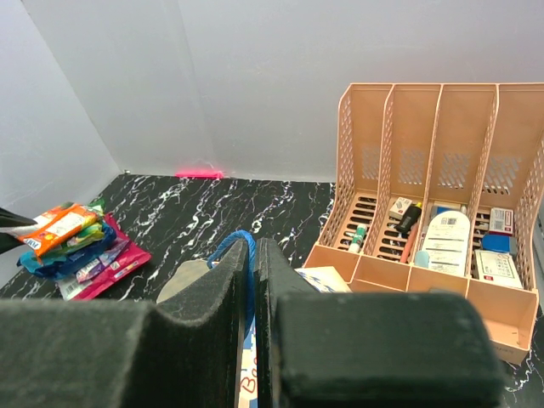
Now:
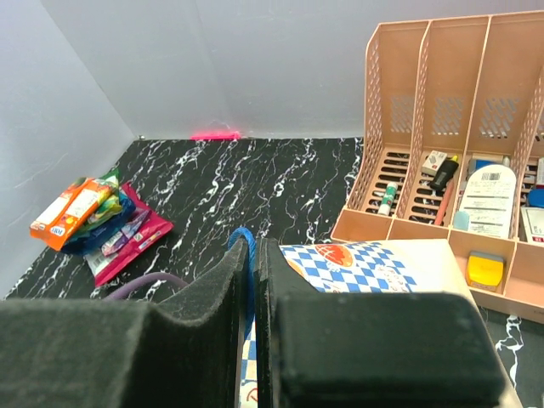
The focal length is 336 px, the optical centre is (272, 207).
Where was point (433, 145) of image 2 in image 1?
[400, 192]
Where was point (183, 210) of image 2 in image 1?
[162, 242]
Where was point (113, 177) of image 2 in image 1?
[98, 206]
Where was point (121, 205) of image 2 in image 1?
[103, 232]
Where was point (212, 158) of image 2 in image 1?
[194, 194]
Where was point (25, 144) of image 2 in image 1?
[10, 170]
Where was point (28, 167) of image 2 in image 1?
[11, 191]
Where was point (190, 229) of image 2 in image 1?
[168, 261]
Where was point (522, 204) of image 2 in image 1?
[476, 247]
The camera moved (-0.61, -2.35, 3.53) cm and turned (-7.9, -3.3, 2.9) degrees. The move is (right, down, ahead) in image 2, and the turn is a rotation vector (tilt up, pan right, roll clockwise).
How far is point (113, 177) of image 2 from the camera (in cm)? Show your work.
In image 1: (98, 206)
Lens distortion: small
With the camera's turn undone = (98, 206) rotated by (7.9, 3.3, -2.9) degrees = (120, 168)
Shift in y = 168 - 177 = -9 px, too small to triangulate
Estimated depth ≈ 73.9 cm
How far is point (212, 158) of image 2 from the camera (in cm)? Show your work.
In image 1: (194, 194)
Lens distortion: small
With the camera's turn undone = (194, 194) rotated by (7.9, 3.3, -2.9) degrees = (211, 151)
Shift in y = 151 - 158 = -7 px, too small to triangulate
Estimated depth ≈ 89.7 cm
